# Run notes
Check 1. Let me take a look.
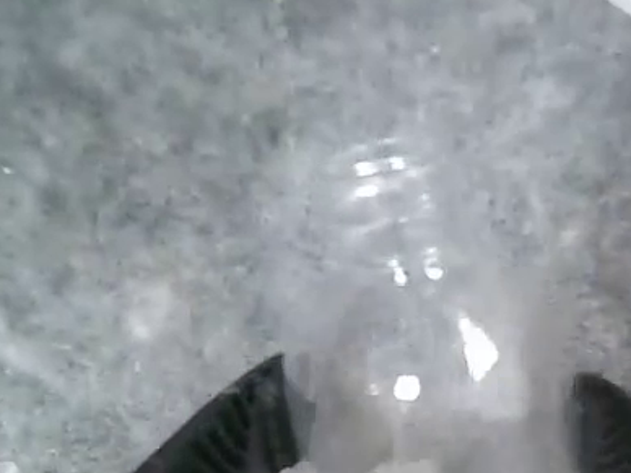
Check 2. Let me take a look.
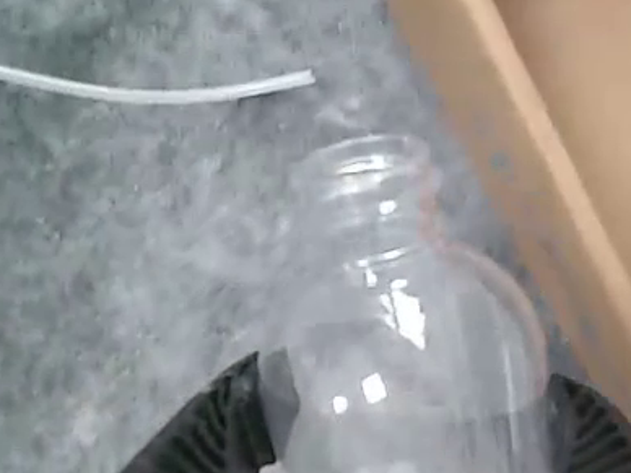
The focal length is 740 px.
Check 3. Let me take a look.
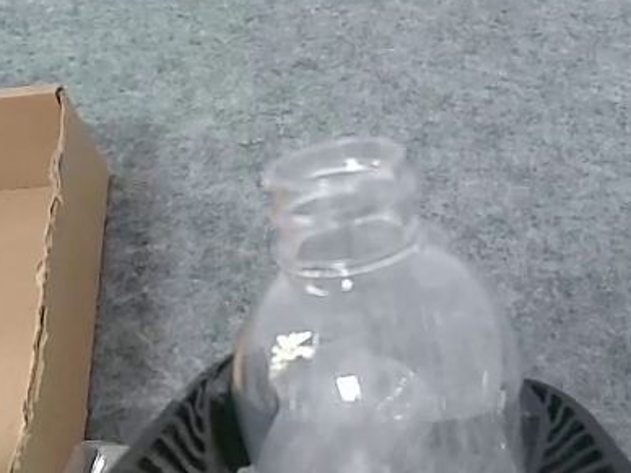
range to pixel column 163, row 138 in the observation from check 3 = 36 cm.
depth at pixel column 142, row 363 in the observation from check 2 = 19 cm.
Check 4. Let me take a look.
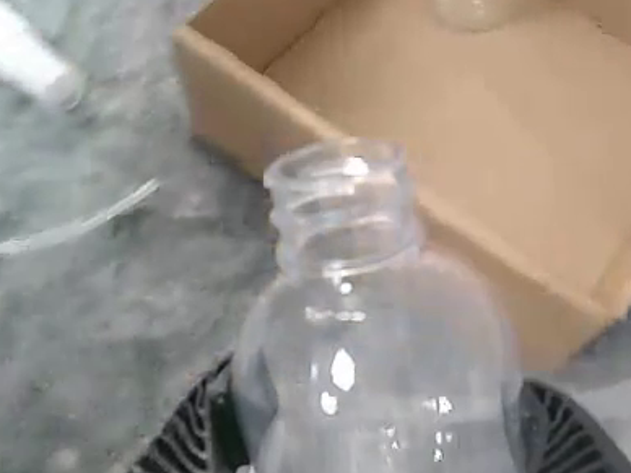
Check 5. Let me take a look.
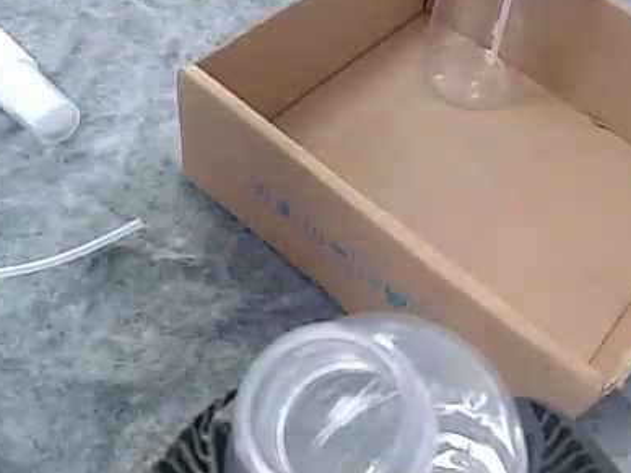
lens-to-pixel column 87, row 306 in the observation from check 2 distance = 19 cm.
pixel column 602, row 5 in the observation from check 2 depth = 20 cm.
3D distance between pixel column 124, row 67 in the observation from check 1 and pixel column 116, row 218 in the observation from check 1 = 3 cm.
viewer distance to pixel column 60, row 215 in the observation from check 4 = 27 cm.
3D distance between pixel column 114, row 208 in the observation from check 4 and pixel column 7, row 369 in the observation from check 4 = 6 cm.
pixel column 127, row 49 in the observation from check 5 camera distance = 35 cm.
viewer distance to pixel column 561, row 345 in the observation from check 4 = 22 cm.
